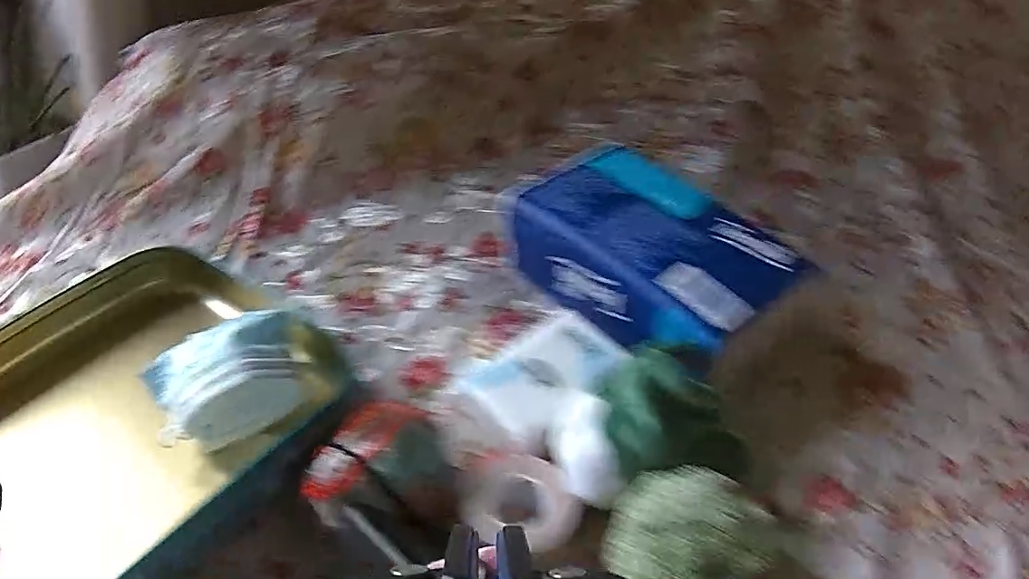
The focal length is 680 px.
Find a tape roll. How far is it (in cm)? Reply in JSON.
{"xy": [516, 491], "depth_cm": 29.6}
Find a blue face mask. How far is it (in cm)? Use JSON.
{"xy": [229, 381], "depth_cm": 29.0}
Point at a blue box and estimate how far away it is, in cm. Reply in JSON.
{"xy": [617, 237], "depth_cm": 34.0}
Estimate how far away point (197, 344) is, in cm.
30.5
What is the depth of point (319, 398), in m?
0.334
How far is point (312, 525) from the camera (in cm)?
30.4
